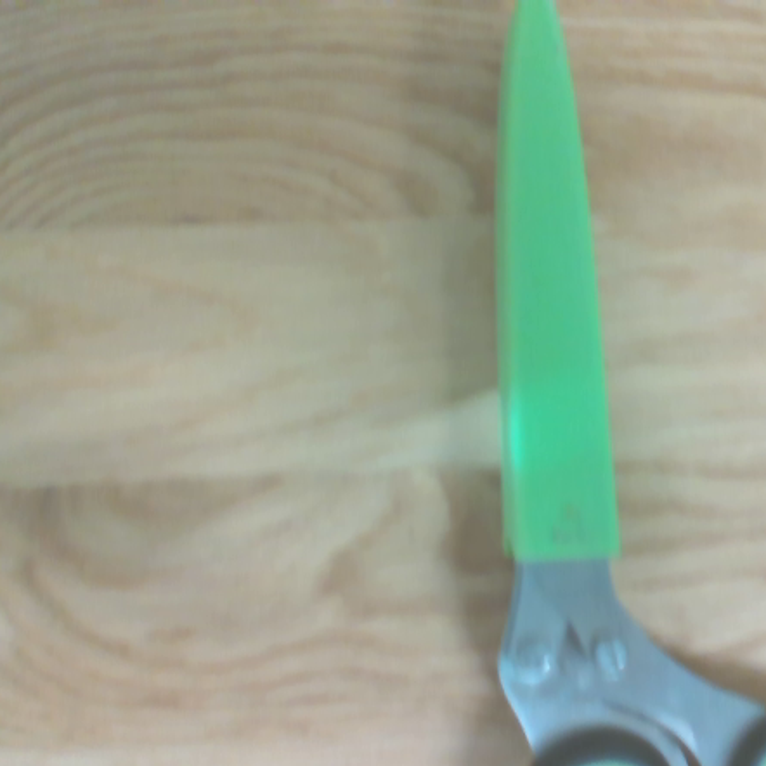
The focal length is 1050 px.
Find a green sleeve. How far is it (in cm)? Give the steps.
Position in the image: (558, 380)
Edge pixels: (497, 282), (597, 278)
Size in pixels = √((597 - 497)² + (282 - 278)²) = 100 px
True size ≈ 1.8 cm
Distance = focal length × true size / size in pixels = 1050 × 1.8 / 100 = 18.9 cm
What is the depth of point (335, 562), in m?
0.209
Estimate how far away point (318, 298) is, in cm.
21.3
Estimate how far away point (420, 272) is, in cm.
21.3
